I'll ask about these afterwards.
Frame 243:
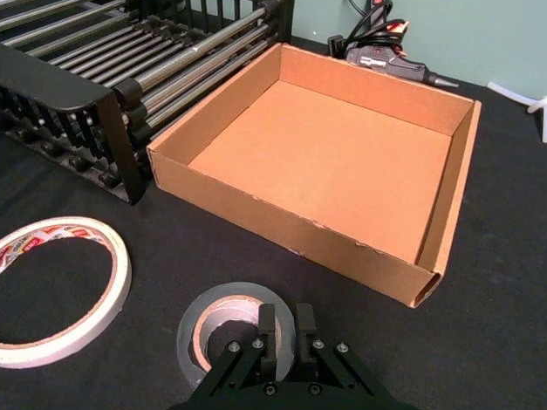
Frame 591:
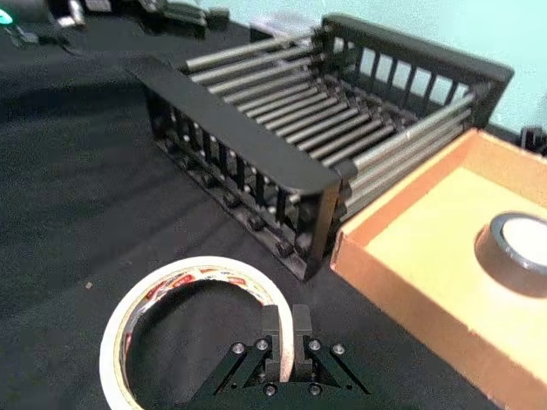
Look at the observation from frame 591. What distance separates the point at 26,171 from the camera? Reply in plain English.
Approximately 310 millimeters.
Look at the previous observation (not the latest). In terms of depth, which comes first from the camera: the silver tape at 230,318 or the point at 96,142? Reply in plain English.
The silver tape at 230,318 sits closer.
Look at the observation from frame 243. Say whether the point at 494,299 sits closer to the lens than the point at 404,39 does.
yes
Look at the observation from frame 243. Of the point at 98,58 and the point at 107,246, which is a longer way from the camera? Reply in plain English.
My answer is the point at 98,58.
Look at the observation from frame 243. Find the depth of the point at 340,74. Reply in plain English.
341 millimeters from the camera.
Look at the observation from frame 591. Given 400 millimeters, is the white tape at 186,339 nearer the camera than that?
yes
